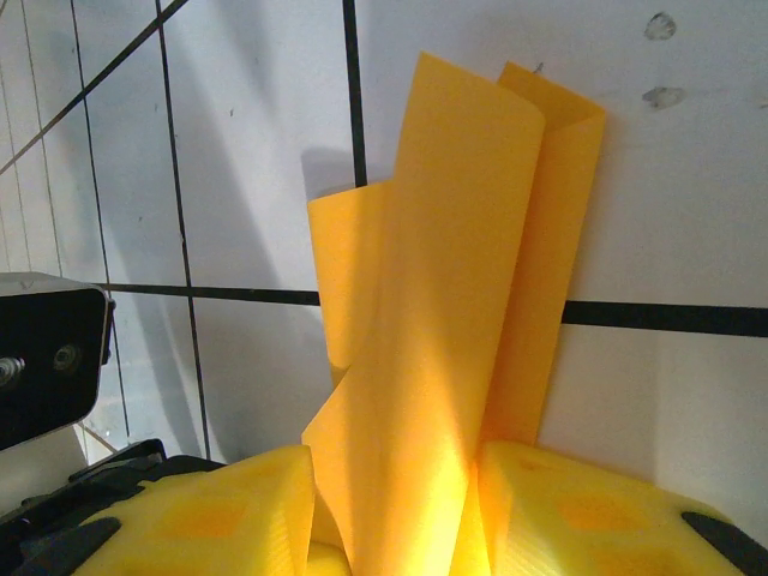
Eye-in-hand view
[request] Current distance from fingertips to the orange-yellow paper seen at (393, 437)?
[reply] About 8 mm from the orange-yellow paper seen at (393, 437).
